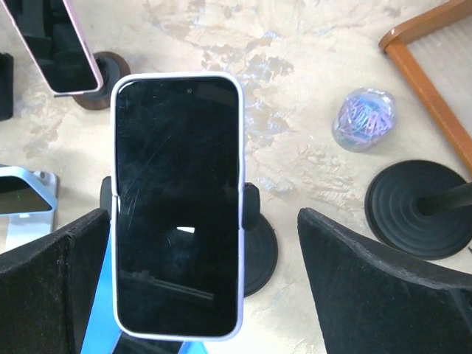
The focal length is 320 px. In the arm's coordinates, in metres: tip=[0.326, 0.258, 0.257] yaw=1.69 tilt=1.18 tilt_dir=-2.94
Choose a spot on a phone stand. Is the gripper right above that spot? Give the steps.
Phone stand: at (29, 226)
Going straight down, the gripper lands at: (213, 223)
Error right in the picture ≈ -0.287 m
Error up in the picture ≈ 0.031 m
Picture right, in the arm's axes = (cos(yaw), sin(yaw)) = (cos(1.69), sin(1.69)) = (-0.119, 0.993)
Picture up, in the arm's axes = (-sin(yaw), cos(yaw)) = (-0.993, -0.119)
Move = error right * picture right + error up * picture up = -0.287 * (-0.119, 0.993) + 0.031 * (-0.993, -0.119) = (0.003, -0.289) m
New position = tip + move = (0.326, 0.258) + (0.003, -0.289) = (0.329, -0.031) m
Distance to move = sqrt(0.003^2 + (-0.289)^2) = 0.289 m
Lined up (within 0.02 m)? 0.289 >= 0.02, so no
